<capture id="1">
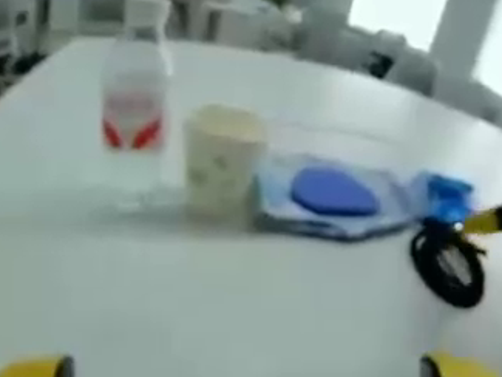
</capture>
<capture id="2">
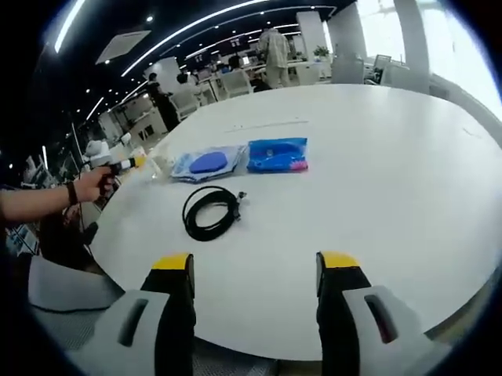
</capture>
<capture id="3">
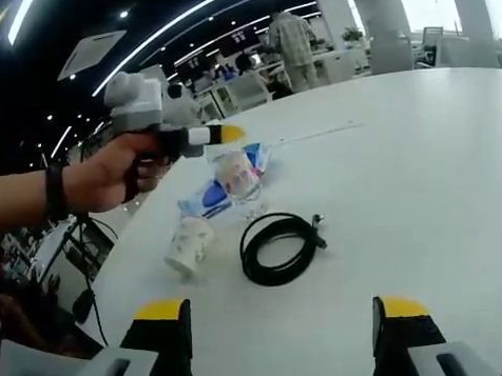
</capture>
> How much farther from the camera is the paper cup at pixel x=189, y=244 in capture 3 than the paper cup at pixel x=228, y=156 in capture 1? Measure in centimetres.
7.2 centimeters
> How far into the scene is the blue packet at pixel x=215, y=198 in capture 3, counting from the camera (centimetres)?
47.8 centimeters
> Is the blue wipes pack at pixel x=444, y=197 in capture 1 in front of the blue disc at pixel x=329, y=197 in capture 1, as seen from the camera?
no
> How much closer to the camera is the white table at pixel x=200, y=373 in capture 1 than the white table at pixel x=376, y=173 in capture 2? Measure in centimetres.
9.0 centimeters
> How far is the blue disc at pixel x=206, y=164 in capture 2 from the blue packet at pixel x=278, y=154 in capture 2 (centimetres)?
18.6 centimeters
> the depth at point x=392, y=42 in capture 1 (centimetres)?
255.6 centimeters
